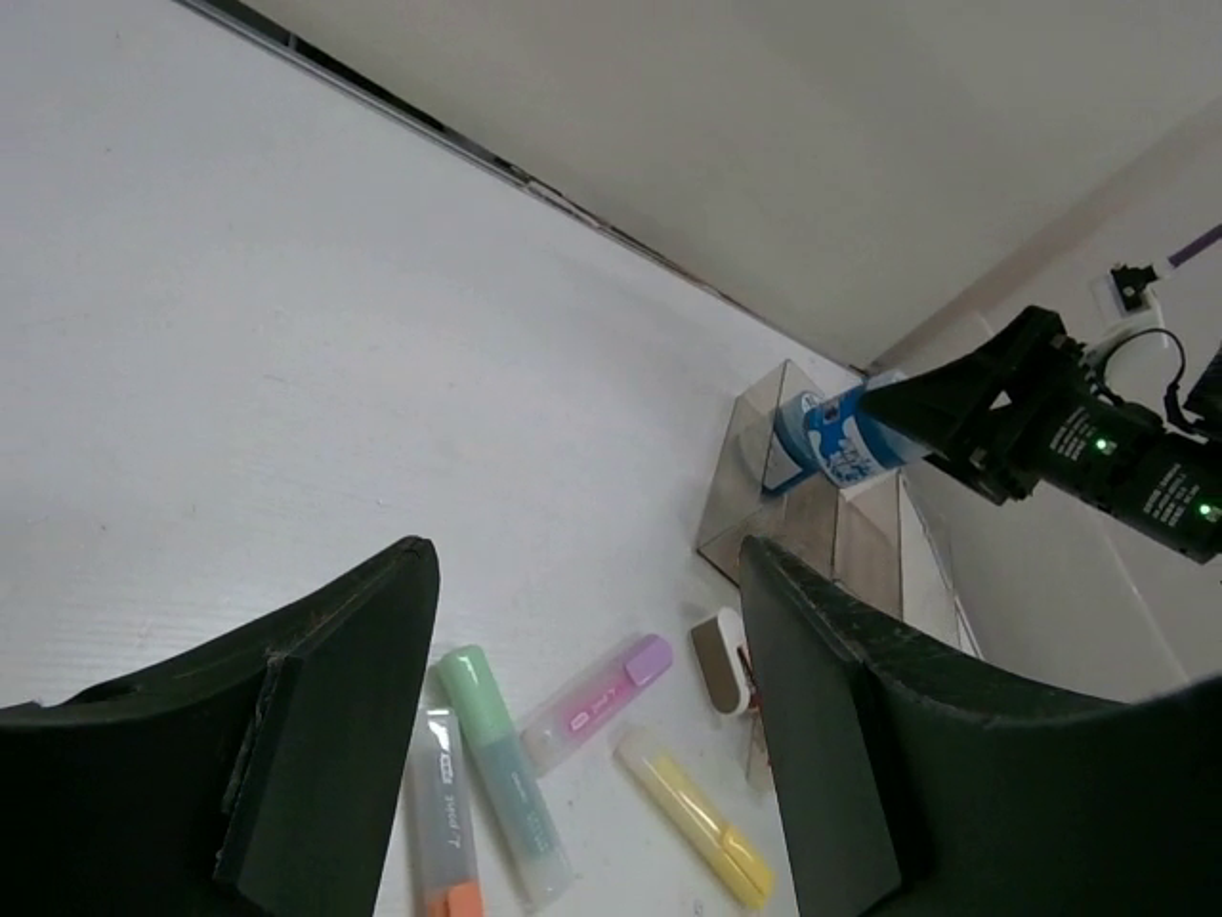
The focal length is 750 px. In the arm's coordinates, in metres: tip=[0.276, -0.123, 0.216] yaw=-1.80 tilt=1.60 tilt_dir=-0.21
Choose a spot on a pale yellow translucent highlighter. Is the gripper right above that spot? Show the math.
Pale yellow translucent highlighter: pixel (728, 851)
Where the gripper would land: (245, 805)
Error right in the image ≈ 0.247 m
Error up in the image ≈ 0.023 m (measured in the arm's xy plane; from this camera angle, the point appears below the landing spot)
Image right, in the arm's axes = (cos(yaw), sin(yaw)) = (cos(-1.80), sin(-1.80)) = (-0.227, -0.974)
Image up, in the arm's axes = (-sin(yaw), cos(yaw)) = (0.974, -0.227)
Move = error right × image right + error up × image up = 0.247 × (-0.227, -0.974) + 0.023 × (0.974, -0.227) = (-0.034, -0.246) m
Goal = tip + move = (0.276, -0.123) + (-0.034, -0.246) = (0.242, -0.369) m
Length of the move = √((-0.034)² + (-0.246)²) = 0.248 m
Lined up (within 0.02 m)? 0.248 ≥ 0.02, so no
